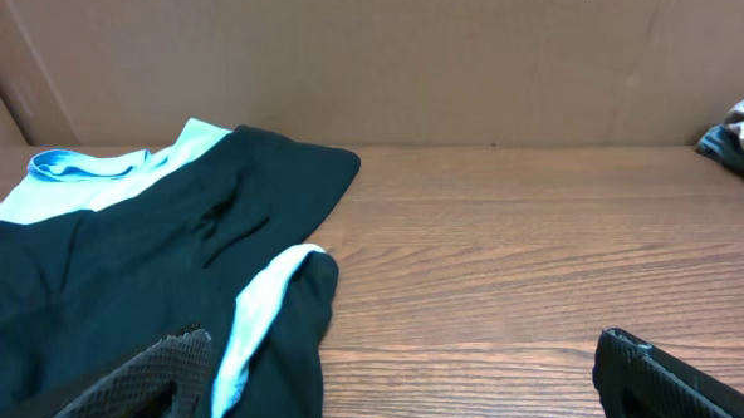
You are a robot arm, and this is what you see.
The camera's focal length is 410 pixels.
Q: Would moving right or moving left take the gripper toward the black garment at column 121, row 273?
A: left
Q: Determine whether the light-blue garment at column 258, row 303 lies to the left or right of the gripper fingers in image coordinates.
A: left
